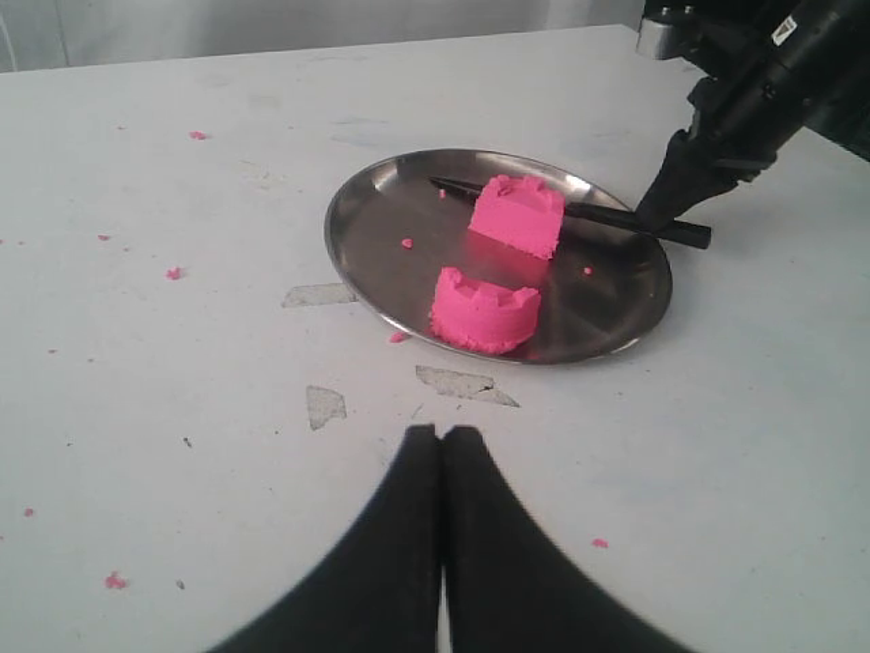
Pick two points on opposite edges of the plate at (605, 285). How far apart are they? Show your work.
Physical size ≈ 25.4 cm
Edges: (325, 231), (671, 281)
Size in pixels = √((671 − 325)² + (281 − 231)²) = 350 px
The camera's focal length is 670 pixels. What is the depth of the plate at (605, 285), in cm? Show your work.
Distance = focal length × physical size / size in pixels = 670 × 25.4 / 350 = 48.6 cm
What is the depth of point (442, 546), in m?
0.09
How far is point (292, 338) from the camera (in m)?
0.41
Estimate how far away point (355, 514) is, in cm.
33.2
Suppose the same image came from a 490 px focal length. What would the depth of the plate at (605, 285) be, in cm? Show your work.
Distance = focal length × physical size / size in pixels = 490 × 25.4 / 350 = 35.6 cm
